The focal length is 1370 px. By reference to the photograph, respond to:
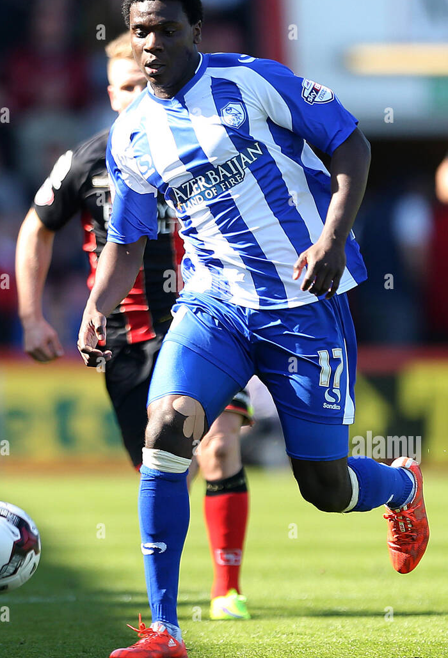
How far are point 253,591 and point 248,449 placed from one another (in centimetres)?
622

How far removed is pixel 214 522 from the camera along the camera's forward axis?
5.85 meters

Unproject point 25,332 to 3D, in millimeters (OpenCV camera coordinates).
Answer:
(-877, 14, 6008)

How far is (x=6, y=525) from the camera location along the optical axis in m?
5.47

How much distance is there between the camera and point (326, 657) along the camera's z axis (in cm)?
467

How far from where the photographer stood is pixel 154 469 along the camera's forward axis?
182 inches

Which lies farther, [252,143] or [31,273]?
[31,273]

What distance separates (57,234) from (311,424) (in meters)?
9.67

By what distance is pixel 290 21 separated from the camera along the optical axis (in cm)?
1521

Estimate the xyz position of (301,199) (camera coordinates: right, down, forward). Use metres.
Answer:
(0.28, -0.46, 4.85)

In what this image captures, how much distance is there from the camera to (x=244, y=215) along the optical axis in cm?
481

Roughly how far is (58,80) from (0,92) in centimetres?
63

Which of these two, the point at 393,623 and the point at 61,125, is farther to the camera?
the point at 61,125

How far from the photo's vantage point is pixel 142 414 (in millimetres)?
5921

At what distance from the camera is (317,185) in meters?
4.89

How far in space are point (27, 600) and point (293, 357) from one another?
2114 mm

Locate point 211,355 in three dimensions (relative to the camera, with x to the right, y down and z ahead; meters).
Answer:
(-0.04, 0.09, 4.72)

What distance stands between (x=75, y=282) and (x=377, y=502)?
8744mm

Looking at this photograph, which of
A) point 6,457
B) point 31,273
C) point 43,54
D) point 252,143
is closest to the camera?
point 252,143

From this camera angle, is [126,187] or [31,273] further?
[31,273]

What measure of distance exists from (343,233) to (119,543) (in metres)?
4.14

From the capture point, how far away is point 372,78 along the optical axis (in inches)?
602

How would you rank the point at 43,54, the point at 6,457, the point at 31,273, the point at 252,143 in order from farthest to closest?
the point at 43,54, the point at 6,457, the point at 31,273, the point at 252,143
